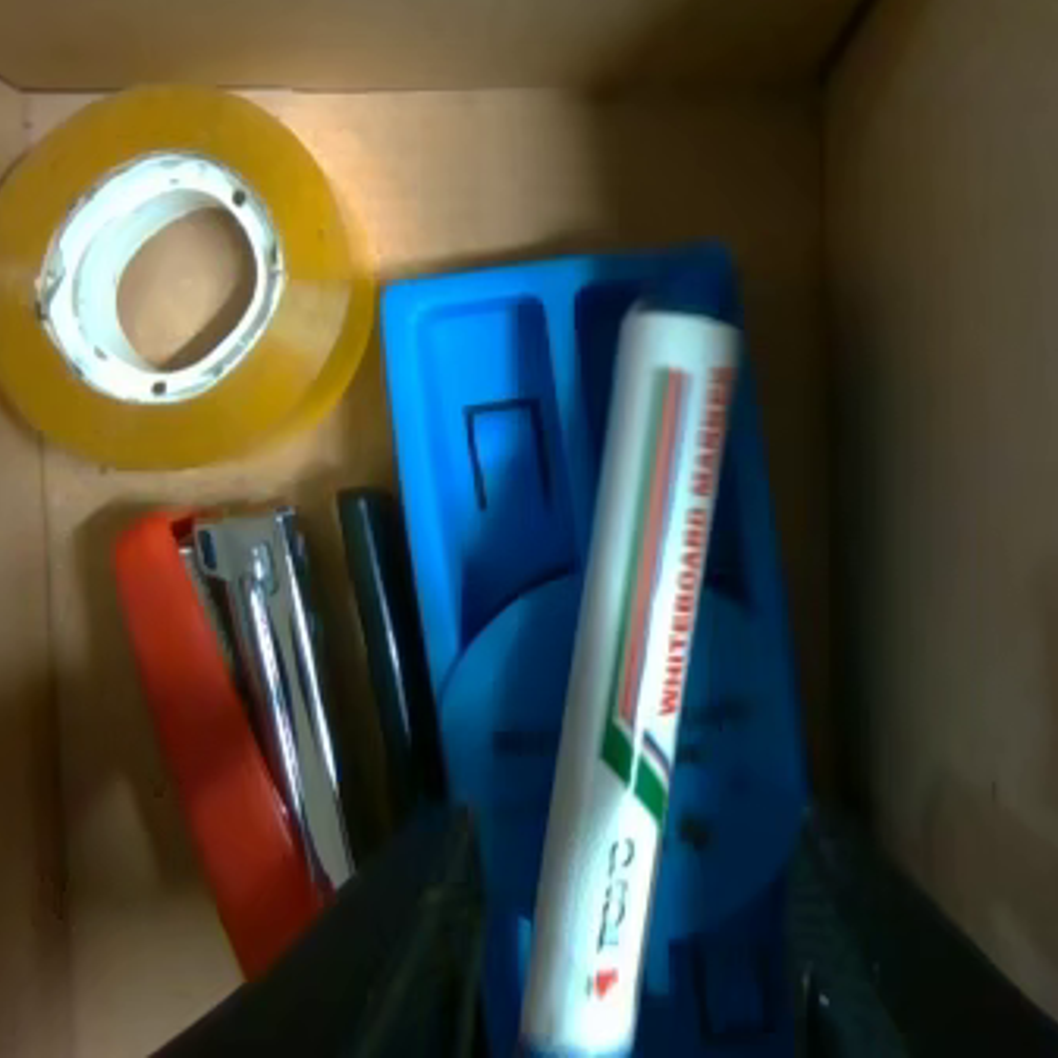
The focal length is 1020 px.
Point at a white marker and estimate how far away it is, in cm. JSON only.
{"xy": [676, 350], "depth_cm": 12.6}
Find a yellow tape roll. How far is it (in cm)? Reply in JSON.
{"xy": [174, 149], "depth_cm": 14.7}
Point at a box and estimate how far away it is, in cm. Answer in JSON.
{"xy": [864, 102], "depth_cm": 14.2}
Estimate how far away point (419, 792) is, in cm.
15.1
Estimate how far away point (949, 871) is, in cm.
12.1
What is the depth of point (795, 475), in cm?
16.8
